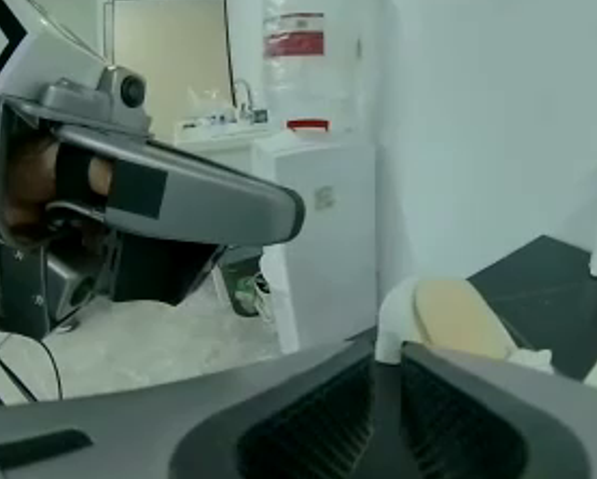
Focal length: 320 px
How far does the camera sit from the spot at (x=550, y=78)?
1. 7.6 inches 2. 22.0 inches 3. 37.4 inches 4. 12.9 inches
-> 4
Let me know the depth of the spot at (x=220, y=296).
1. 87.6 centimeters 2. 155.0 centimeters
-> 2
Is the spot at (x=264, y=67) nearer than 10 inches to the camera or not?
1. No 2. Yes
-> 1
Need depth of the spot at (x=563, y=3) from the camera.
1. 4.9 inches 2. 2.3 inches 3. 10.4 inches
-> 3
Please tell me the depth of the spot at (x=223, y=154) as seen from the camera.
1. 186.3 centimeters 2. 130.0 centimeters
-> 2
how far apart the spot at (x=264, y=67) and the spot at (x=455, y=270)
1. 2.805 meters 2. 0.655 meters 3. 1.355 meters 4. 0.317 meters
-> 2
